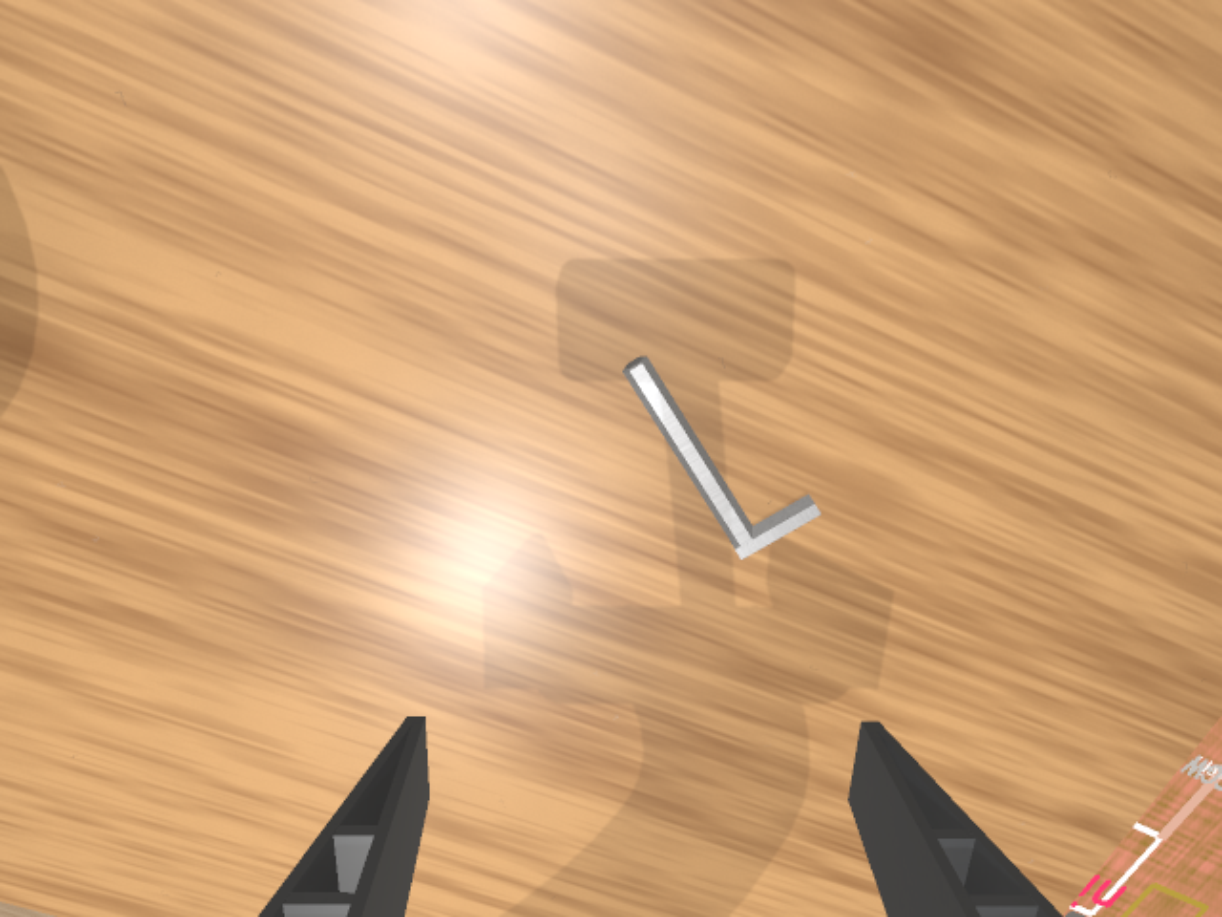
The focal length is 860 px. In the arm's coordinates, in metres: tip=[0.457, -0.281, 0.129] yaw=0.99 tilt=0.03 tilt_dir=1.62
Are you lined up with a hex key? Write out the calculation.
Hex key: pixel (707, 470)
Going straight down, the gripper lands at: (603, 463)
Error right in the picture ≈ 0.029 m
Error up in the picture ≈ 0.001 m
Picture right, in the arm's axes = (cos(yaw), sin(yaw)) = (cos(0.99), sin(0.99)) = (0.549, 0.836)
Picture up, in the arm's axes = (-sin(yaw), cos(yaw)) = (-0.836, 0.549)
Move = error right × picture right + error up × picture up = 0.029 × (0.549, 0.836) + 0.001 × (-0.836, 0.549) = (0.015, 0.025) m
New position = tip + move = (0.457, -0.281) + (0.015, 0.025) = (0.472, -0.256) m
Length of the move = √(0.015² + 0.025²) = 0.029 m
Lined up (within 0.02 m)? 0.029 ≥ 0.02, so no
